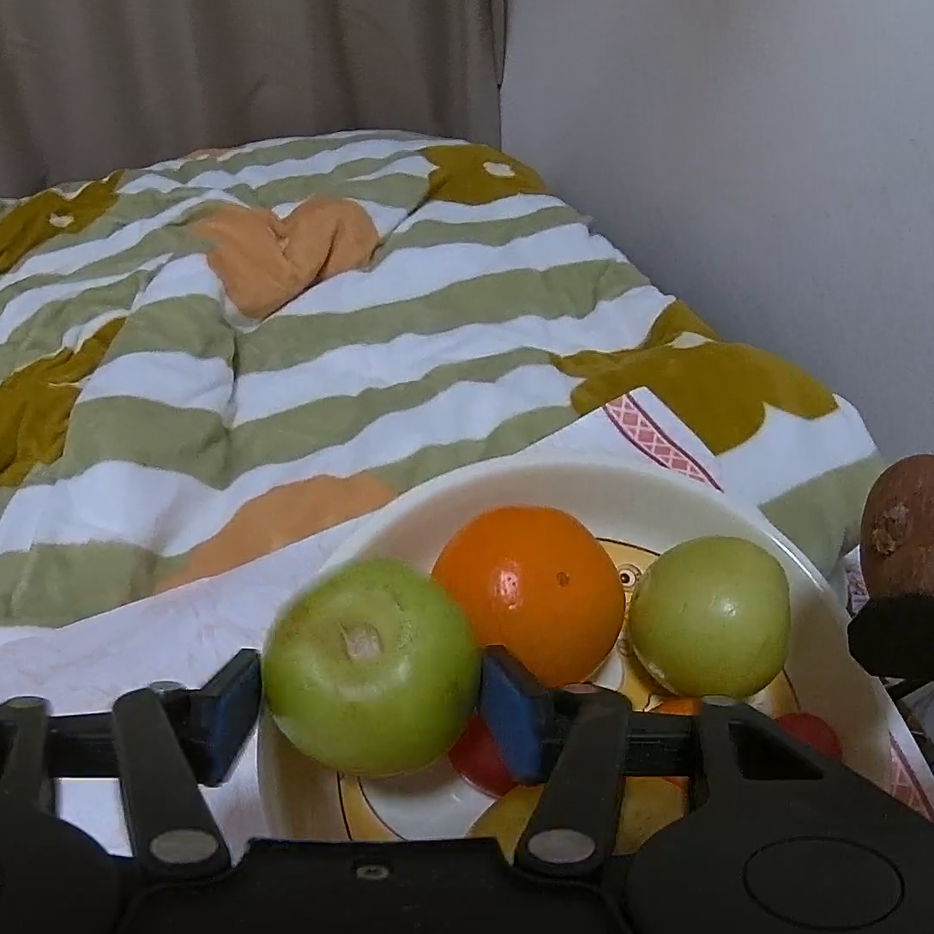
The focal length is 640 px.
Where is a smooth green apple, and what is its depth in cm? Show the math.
Location: (369, 666)
Endpoints: (290, 742), (459, 608)
Apparent span = sqrt((459 - 290)^2 + (742 - 608)^2) = 216 px
Real span: about 4.7 cm
Distance from the camera = focal length * real span / apparent span = 640 * 4.7 / 216 = 13.9 cm
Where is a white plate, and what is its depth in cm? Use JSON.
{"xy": [551, 481], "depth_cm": 22.1}
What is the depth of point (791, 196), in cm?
55.9
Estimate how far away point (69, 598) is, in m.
0.397
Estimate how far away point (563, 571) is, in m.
0.172
